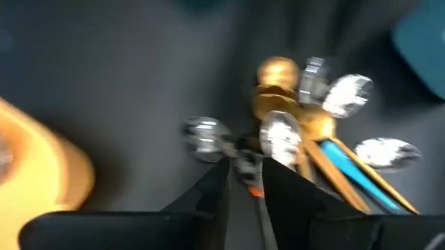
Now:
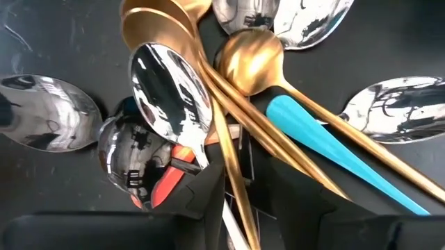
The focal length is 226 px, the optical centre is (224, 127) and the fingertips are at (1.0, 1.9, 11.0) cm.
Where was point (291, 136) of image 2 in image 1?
[335, 166]
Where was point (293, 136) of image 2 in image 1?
[336, 166]
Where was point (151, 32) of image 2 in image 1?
[277, 105]
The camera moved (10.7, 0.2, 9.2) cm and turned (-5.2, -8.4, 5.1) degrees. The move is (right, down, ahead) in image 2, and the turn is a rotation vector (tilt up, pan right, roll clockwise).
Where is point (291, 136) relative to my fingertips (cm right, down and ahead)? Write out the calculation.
In image 1: (335, 166)
Lens distortion: small
Without the rotation = (335, 166) rotated by (5.2, 8.4, -5.1) degrees = (381, 135)
Disparity in x = 381 - 291 = 90 px
Pixels from centre = 381 - 224 = 157 px
Depth = (focal length · move right - pixels from centre · move ahead) / disparity = (226 · 10.7 - 157 · 9.2) / 90 = (2418.2 - 1444.4) / 90 = 973.8 / 90 = 10.8 cm
Right of the camera = (x - centre x) · depth / focal length = (291 - 224) · 10.8 / 226 = 3.2 cm
Down from the camera = (y - centre y) · depth / focal length = (136 - 127) · 10.8 / 226 = 0.4 cm
Offset = (right, down, depth) - fingertips = (3.2, 0.4, 10.8) - (1.0, 1.9, 11.0) = (2.2, -1.5, -0.2) cm
Between the fingers? maybe
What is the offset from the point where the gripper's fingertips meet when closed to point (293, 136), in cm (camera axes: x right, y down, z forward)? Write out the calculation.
In image 1: (336, 166)
Lens distortion: small
Without the rotation = (336, 166) rotated by (5.2, 8.4, -5.1) degrees = (382, 135)
Disparity in x = 382 - 293 = 89 px
Pixels from centre = 382 - 224 = 158 px
Depth = (focal length · move right - pixels from centre · move ahead) / disparity = (226 · 10.7 - 158 · 9.2) / 89 = (2418.2 - 1453.6) / 89 = 964.6 / 89 = 10.8 cm
Right of the camera = (x - centre x) · depth / focal length = (293 - 224) · 10.8 / 226 = 3.3 cm
Down from the camera = (y - centre y) · depth / focal length = (136 - 127) · 10.8 / 226 = 0.4 cm
Offset = (right, down, depth) - fingertips = (3.3, 0.4, 10.8) - (1.0, 1.9, 11.0) = (2.3, -1.5, -0.2) cm
Between the fingers? maybe
